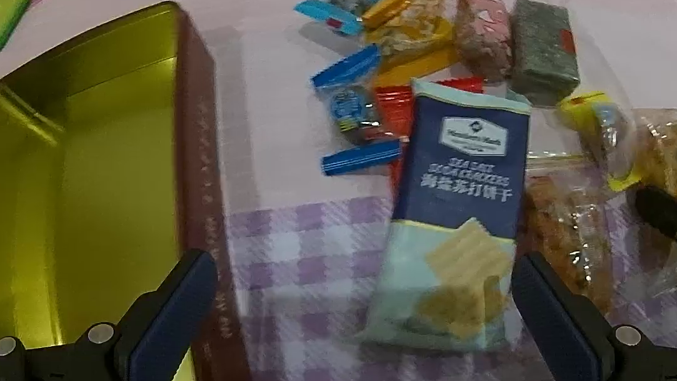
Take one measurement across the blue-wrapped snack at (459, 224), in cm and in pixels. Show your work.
True size ≈ 5.8 cm
Edges: (393, 210), (515, 236)
Size in the image = √((515 - 393)² + (236 - 210)²) = 125 px
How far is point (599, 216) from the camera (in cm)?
16.4
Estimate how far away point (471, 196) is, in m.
0.171
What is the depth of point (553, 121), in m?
0.211
